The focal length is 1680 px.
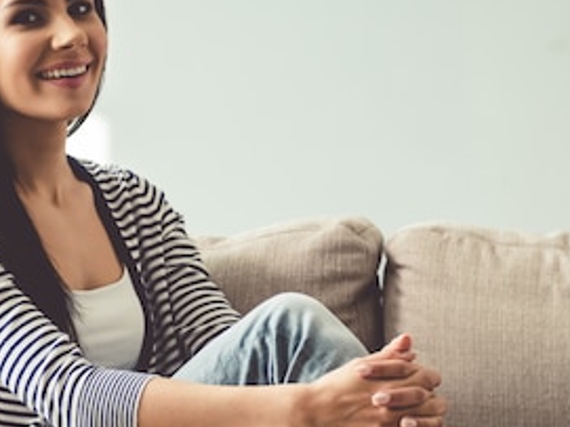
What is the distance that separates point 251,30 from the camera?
3.55 metres

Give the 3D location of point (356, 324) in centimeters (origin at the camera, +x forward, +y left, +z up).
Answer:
(201, -9, -13)

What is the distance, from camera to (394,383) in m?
1.65

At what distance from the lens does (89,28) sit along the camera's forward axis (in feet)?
6.54

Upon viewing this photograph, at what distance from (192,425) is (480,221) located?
1969mm

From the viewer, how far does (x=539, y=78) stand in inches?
138

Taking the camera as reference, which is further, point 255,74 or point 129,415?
point 255,74

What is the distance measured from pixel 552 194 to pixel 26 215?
186 centimetres

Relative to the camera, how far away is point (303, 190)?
3.59 m

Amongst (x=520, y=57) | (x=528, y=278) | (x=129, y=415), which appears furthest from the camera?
(x=520, y=57)

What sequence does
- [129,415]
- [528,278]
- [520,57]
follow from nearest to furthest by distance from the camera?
[129,415] < [528,278] < [520,57]

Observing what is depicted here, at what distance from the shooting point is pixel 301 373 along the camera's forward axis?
168 centimetres

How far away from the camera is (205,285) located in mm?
1998

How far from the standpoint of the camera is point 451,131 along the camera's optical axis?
3540 mm

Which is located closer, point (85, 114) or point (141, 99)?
point (85, 114)

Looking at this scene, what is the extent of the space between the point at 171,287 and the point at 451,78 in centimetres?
165

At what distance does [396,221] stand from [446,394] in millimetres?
1667

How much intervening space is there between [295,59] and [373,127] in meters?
0.22

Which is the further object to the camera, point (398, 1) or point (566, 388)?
point (398, 1)

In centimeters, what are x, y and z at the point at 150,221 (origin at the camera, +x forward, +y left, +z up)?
(205, 16, -1)

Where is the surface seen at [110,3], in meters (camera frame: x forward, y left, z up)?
(3.56, 0.36, 0.44)

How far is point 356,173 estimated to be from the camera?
357 centimetres

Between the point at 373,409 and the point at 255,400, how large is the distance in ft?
0.38
